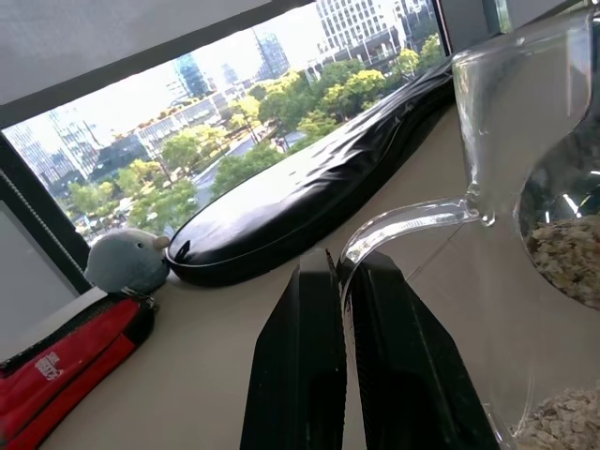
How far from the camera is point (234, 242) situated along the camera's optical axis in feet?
1.084

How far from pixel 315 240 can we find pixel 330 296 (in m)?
0.247

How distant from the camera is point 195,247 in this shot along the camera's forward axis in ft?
1.190

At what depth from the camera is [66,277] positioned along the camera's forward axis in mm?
689

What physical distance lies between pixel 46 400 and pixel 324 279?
278mm

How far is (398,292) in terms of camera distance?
0.242 ft

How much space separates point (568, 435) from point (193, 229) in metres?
0.363

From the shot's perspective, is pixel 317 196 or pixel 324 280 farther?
pixel 317 196

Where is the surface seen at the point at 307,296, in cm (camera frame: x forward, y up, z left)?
(7.2, -1.4, -0.1)

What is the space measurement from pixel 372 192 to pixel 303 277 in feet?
0.894

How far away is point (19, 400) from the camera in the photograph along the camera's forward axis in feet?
0.845

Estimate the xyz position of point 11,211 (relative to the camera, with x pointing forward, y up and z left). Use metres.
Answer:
(0.740, 0.027, 0.595)

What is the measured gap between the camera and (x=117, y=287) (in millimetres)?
365

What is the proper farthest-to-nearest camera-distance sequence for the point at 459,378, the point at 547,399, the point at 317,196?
the point at 317,196, the point at 547,399, the point at 459,378

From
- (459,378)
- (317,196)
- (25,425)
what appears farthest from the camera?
(317,196)

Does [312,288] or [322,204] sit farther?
[322,204]

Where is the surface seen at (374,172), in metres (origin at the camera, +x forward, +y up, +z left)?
(0.337, 0.048, -0.065)

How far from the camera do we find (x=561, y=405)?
11.6 cm

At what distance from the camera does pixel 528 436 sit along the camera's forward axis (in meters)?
0.112

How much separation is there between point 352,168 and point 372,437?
0.964 ft

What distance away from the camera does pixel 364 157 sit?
0.349 metres

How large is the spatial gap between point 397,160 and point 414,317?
0.313 m

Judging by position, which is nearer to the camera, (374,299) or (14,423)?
(374,299)
